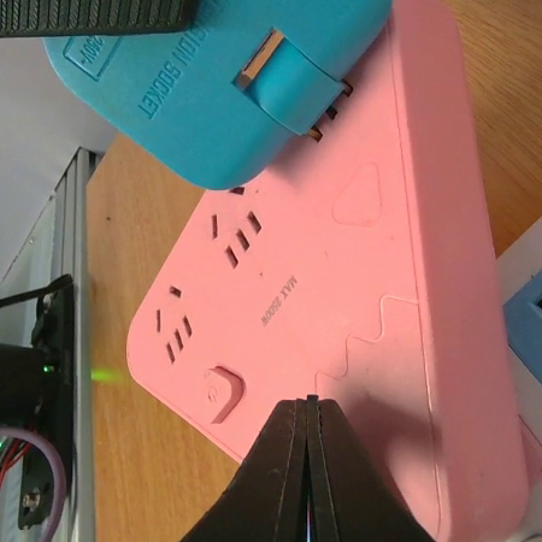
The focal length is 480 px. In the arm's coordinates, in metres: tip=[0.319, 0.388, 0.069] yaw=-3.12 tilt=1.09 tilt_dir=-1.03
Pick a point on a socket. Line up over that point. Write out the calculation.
Socket: pixel (331, 277)
Where the gripper would land: (469, 439)
Gap right in the image ~ 0.005 m (measured in the arm's xy plane; from this camera angle, the point appears left of the landing spot)
Gap up in the image ~ 0.032 m
Image right, in the arm's axes = (cos(yaw), sin(yaw)) = (cos(-3.12), sin(-3.12)) = (-1.000, -0.022)
Image up, in the arm's axes = (-sin(yaw), cos(yaw)) = (0.022, -1.000)
Move = gap right * image right + gap up * image up = 0.005 * (-1.000, -0.022) + 0.032 * (0.022, -1.000) = (-0.004, -0.032) m
New position = tip + move = (0.319, 0.388) + (-0.004, -0.032) = (0.315, 0.356) m
Distance to move = sqrt((-0.004)**2 + (-0.032)**2) = 0.032 m
Lined up before the move (within 0.02 m)? 0.032 >= 0.02, so no
